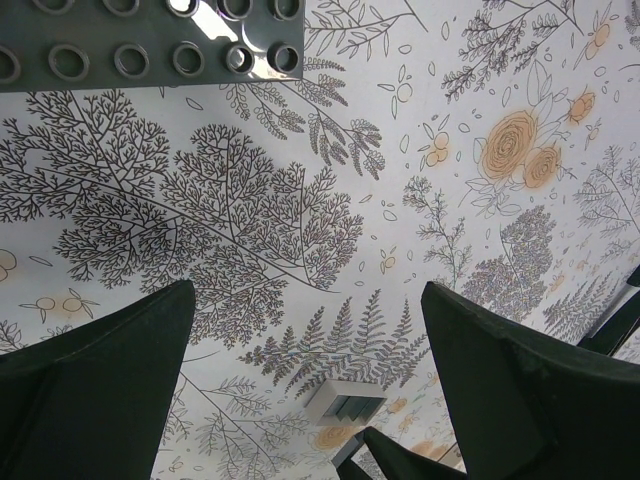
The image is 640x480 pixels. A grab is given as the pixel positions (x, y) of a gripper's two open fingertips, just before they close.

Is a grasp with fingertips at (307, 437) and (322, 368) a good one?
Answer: No

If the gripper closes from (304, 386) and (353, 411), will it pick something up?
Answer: No

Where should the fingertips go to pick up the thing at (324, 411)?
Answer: [[322, 435], [372, 361]]

